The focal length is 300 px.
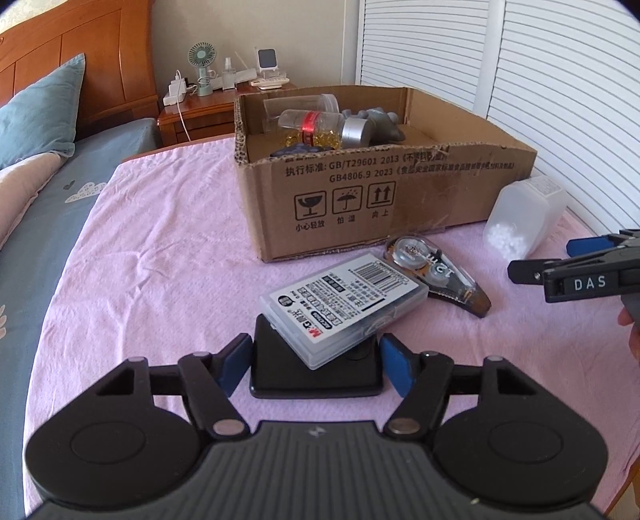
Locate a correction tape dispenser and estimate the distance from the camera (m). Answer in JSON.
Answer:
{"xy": [436, 272], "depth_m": 0.189}

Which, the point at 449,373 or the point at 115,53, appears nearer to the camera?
the point at 449,373

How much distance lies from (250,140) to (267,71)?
0.783 metres

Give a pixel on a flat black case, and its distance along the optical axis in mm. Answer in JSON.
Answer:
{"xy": [280, 360], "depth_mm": 141}

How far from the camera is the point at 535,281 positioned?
0.168 meters

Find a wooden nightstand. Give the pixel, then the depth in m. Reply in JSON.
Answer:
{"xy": [192, 116], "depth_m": 0.748}

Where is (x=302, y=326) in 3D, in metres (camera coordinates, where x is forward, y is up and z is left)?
(0.141, -0.028, 0.007)

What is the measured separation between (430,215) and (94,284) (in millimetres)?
276

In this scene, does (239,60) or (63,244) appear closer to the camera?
(63,244)

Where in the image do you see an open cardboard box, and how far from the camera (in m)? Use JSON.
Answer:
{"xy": [360, 200], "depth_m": 0.189}

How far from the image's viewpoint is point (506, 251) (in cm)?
21.4

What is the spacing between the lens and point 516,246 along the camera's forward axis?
203mm

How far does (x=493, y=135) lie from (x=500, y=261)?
0.139 meters

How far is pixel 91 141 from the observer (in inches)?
27.48

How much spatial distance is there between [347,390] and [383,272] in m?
0.075

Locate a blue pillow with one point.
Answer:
(36, 116)

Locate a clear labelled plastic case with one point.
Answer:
[344, 306]

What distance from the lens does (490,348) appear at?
0.158m

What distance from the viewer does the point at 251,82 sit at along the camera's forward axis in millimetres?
888

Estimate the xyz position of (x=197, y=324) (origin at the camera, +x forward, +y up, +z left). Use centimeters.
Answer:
(17.4, -3.4, 7.4)

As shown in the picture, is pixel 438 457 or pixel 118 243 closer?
pixel 438 457

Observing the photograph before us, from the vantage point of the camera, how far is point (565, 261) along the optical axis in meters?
0.140

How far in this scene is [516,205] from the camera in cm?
18.8
